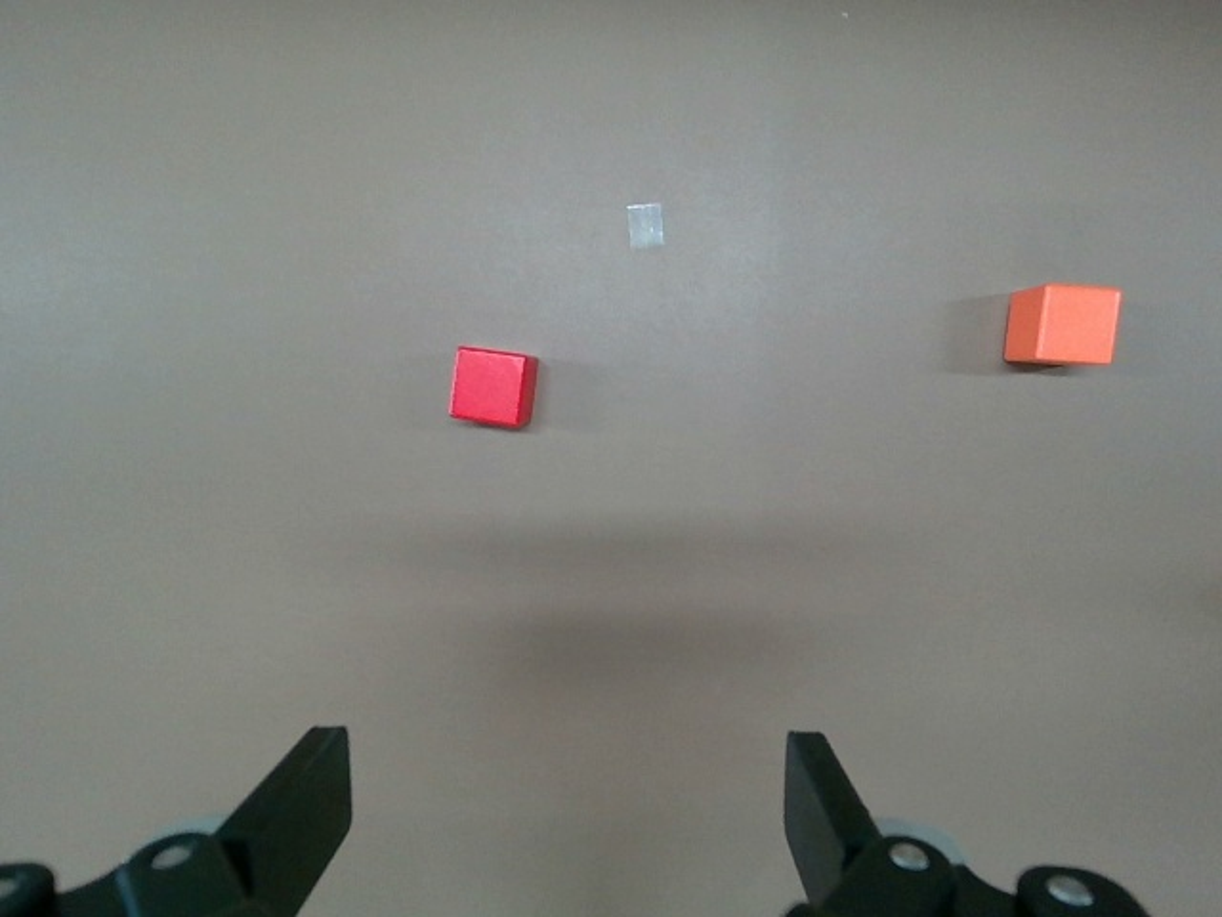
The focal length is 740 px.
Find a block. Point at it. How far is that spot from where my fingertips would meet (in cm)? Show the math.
Where the fingertips would meet: at (570, 746), depth ~ 16.4 cm
Block: at (1062, 323), depth ~ 48.2 cm
Ahead = object depth - fingertip depth = 48.2 - 16.4 = 31.8 cm
Right of the fingertips ~ 30.3 cm
Down from the fingertips ~ -15.6 cm
Distance = sqrt(ahead**2 + right**2 + down**2) = sqrt(31.8**2 + 30.3**2 + (-15.6)**2) = 46.6 cm
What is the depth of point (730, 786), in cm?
57.8
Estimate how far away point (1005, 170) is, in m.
0.517
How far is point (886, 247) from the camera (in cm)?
52.6
